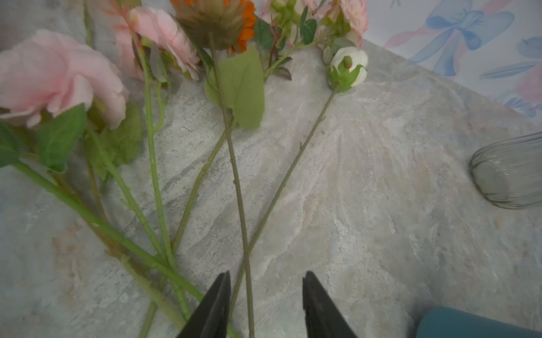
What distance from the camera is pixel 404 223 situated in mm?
244

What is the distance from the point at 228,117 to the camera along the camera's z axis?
214 millimetres

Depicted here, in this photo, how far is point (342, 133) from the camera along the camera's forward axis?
10.33 inches

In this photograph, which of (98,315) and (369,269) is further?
(369,269)

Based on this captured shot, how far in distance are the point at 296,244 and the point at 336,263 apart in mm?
48

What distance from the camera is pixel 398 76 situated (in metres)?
0.350

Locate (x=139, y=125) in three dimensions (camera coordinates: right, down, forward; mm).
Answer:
(-114, -41, 171)

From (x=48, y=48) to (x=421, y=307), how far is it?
1.306 ft

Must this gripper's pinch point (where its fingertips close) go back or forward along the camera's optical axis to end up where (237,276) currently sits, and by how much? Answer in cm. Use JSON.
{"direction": "forward", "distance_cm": 7.4}

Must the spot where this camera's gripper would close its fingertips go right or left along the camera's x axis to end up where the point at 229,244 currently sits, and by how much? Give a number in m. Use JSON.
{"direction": "left", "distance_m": 0.033}

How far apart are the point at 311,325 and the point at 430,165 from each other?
0.330 m

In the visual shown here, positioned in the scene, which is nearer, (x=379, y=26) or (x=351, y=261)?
(x=351, y=261)

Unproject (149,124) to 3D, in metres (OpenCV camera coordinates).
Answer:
(-0.105, -0.041, 0.170)

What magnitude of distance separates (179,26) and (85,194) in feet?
0.514

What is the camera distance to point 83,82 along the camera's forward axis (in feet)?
0.435

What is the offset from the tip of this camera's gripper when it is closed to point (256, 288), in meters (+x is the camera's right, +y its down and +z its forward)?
(-0.008, 0.046, 0.076)

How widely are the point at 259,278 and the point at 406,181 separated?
0.786 ft

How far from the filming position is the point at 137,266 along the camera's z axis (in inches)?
5.72

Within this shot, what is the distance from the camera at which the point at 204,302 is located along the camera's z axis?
0.073m

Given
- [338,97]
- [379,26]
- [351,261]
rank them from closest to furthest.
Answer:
[351,261]
[338,97]
[379,26]

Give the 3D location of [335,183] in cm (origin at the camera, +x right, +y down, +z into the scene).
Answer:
(8.5, 1.2, 23.2)

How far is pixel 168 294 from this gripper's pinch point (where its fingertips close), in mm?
102

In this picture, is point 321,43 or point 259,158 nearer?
point 259,158

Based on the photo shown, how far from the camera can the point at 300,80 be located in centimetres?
27.1

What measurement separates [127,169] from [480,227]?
0.469 m

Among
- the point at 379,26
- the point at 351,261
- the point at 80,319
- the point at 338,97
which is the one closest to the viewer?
the point at 80,319

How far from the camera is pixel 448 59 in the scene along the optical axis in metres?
0.399
